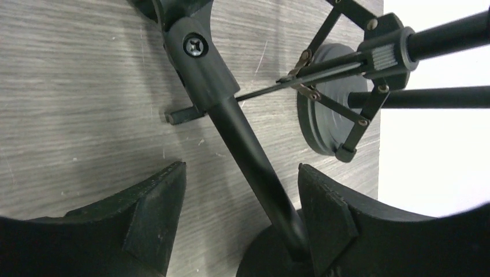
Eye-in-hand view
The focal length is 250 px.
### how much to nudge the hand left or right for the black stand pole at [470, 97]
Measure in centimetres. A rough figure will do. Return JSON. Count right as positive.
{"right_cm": 16}

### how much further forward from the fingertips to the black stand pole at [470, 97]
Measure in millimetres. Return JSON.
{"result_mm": 51}

